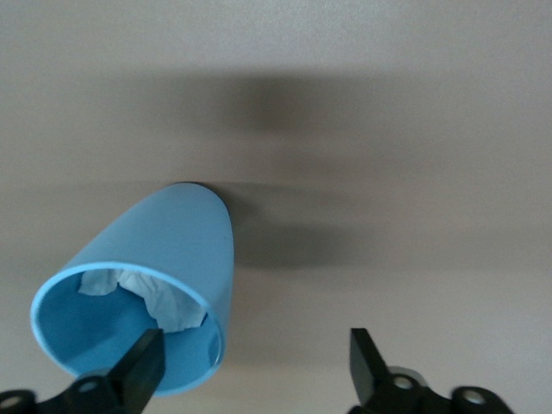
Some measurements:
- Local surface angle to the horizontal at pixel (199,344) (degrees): 85°
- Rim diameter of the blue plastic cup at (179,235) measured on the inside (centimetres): 7.4 cm
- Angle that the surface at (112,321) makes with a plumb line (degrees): 8°
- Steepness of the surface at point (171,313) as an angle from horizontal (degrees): 33°
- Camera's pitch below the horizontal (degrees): 63°
